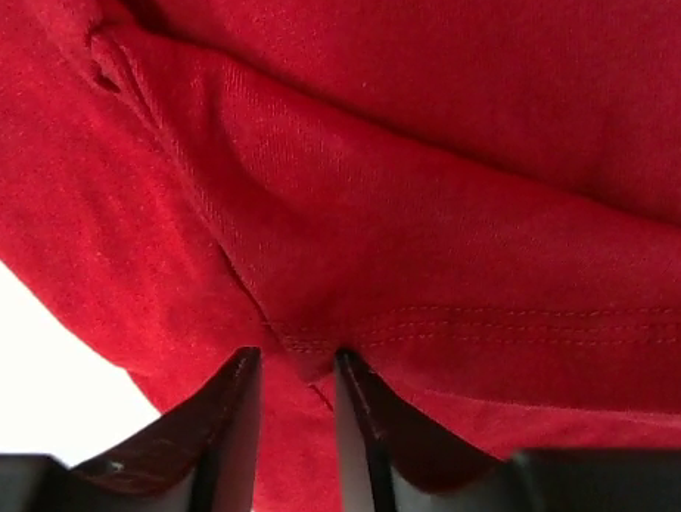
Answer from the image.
Depth estimate for pixel (479, 334), please.
A. 3.3 inches
B. 5.6 inches
B
distance camera pixel (155, 62)
A. 2.3 inches
B. 7.3 inches
C. 4.1 inches
D. 13.1 inches
C
Pixel (478, 354) is how far from the camera?
A. 3.0 inches
B. 5.6 inches
B
Does pixel (661, 319) appear closer to the camera than pixel (221, 98) in this picture?
A. No
B. Yes
A
What is the depth value of pixel (295, 81)?
A. 13.2 inches
B. 4.5 inches
C. 9.2 inches
D. 6.5 inches
B
For the log: distance between pixel (155, 62) and pixel (478, 354)?
A. 2.6 inches
B. 3.8 inches
B
What's the camera's distance to pixel (439, 285)?
A. 9.3 inches
B. 3.2 inches
C. 5.5 inches
C
What's the as-the-crow-flies distance from pixel (479, 334) to pixel (439, 285)? Give it in inches.
0.6 inches.
